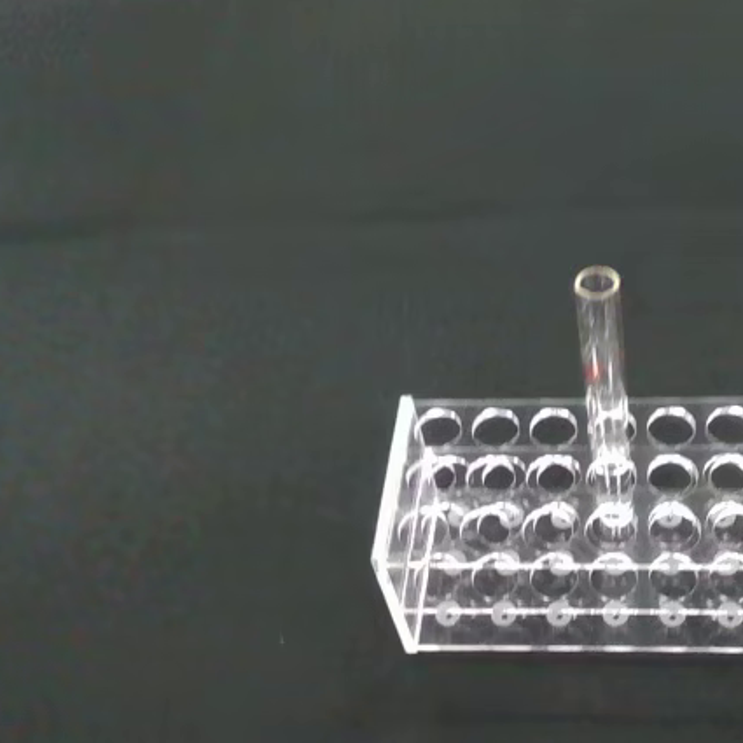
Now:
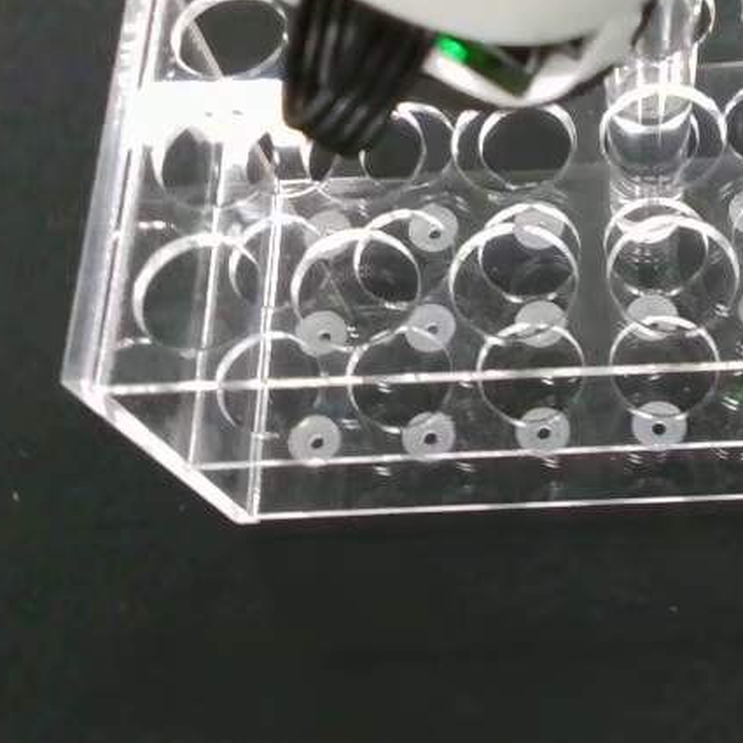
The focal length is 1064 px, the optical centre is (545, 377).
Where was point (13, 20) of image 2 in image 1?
[304, 404]
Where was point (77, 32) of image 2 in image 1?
[337, 411]
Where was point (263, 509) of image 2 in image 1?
[420, 642]
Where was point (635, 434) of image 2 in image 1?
[602, 614]
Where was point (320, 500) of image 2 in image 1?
[447, 641]
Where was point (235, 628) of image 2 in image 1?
[404, 700]
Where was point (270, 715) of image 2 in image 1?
[420, 741]
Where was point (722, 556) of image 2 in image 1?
[641, 676]
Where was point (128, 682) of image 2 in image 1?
[352, 723]
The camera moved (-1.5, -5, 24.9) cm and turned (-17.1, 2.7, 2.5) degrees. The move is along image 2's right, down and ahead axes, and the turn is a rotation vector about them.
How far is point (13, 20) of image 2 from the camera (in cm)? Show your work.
In image 1: (304, 404)
Lens distortion: small
Corrected for the turn = (304, 404) rotated by (17.1, -2.7, -2.5) degrees = (235, 90)
Parallax in x = 235 - 13 = 222 px
Pixels from centre = 235 - 545 = -310 px
Depth = (focal length * move right - pixels from centre * move ahead) / parallax = (1064 * (-1.5) - (-310) * 24.9) / 222 = (-1596 - (-7719)) / 222 = 6123 / 222 = 27.6 cm
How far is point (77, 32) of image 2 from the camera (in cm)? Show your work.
In image 1: (337, 411)
Lens distortion: small
Corrected for the turn = (337, 411) rotated by (17.1, -2.7, -2.5) degrees = (270, 96)
Parallax in x = 270 - 77 = 193 px
Pixels from centre = 270 - 545 = -275 px
Depth = (focal length * move right - pixels from centre * move ahead) / parallax = (1064 * (-1.5) - (-275) * 24.9) / 193 = (-1596 - (-6847.5)) / 193 = 5251.5 / 193 = 27.2 cm
